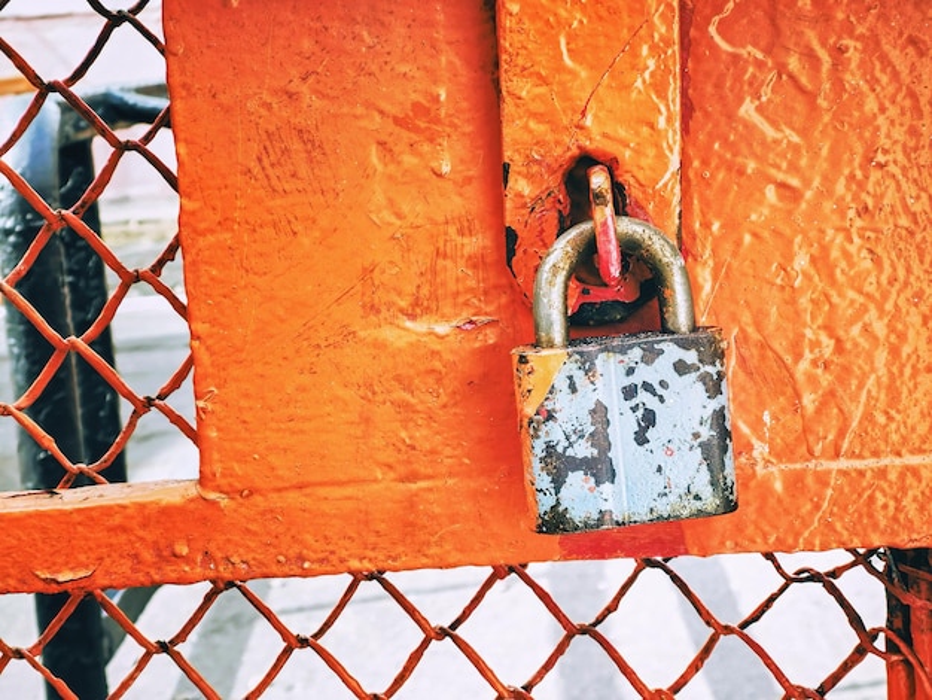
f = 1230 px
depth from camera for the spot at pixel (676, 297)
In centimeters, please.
32.0 centimetres
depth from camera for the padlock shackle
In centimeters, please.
32.2 centimetres
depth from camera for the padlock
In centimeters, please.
31.1 centimetres
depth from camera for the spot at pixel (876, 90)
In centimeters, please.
33.9 centimetres
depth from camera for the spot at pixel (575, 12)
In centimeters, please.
32.6 centimetres
